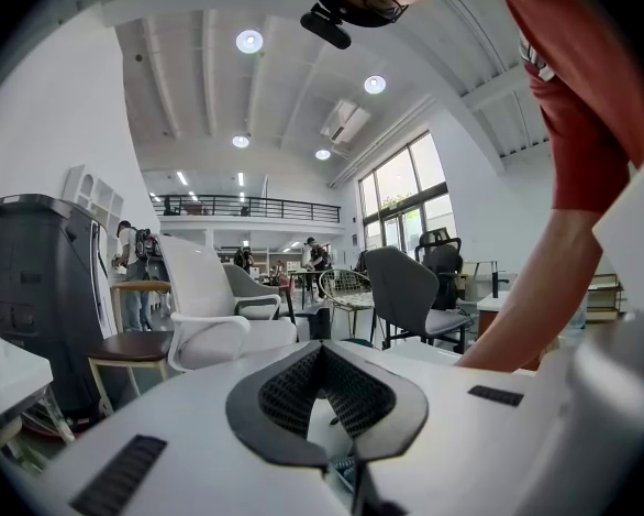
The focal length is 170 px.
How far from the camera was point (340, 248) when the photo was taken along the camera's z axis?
6.315 meters

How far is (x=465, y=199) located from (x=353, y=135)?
11.278ft

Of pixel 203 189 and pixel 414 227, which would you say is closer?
pixel 414 227

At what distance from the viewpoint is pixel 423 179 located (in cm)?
354.2

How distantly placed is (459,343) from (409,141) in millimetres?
4772

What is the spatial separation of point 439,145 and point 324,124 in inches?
118.31

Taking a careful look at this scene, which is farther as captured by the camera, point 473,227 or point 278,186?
point 278,186

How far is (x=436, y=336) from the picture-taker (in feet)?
2.000

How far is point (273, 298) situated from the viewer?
101.4cm

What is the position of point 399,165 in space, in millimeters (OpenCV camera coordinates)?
(2197, -2619, 4147)

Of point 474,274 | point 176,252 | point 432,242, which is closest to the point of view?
point 176,252

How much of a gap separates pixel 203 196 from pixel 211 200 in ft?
0.988

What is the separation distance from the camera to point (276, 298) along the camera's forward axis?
3.304 feet

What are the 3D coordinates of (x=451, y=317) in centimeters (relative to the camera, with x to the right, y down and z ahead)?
(69.0, 31.5, 73.6)

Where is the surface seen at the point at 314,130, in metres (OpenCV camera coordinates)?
(-0.213, -4.057, 4.551)

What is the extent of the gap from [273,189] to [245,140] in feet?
5.965

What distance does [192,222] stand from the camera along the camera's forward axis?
4.333 metres

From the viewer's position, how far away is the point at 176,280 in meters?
0.510

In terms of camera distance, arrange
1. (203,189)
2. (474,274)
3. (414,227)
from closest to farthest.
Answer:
1. (474,274)
2. (414,227)
3. (203,189)

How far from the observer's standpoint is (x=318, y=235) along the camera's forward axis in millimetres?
6122

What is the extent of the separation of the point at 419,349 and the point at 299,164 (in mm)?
6315

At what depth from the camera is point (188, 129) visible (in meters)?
3.771

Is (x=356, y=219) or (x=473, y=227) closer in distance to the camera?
(x=473, y=227)
